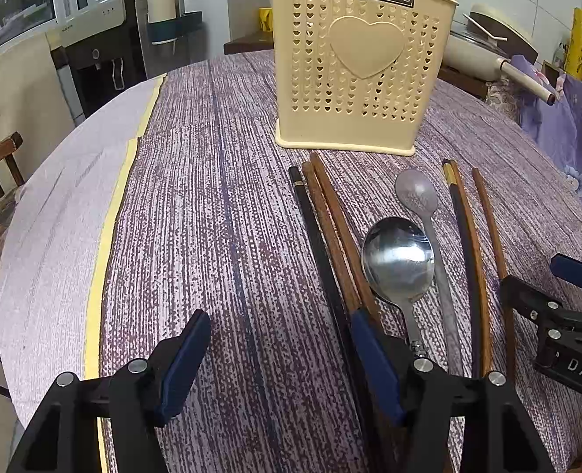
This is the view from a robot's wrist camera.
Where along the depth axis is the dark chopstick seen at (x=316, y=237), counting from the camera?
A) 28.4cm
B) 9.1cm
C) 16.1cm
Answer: C
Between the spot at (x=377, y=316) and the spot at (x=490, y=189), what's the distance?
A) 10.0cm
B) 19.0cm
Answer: B
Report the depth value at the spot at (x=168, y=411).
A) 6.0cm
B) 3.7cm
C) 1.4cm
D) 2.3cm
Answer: A
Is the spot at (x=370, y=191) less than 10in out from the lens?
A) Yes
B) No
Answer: A
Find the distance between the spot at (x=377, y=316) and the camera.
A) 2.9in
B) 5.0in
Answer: B
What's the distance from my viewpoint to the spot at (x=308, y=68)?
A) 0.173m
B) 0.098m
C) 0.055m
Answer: A
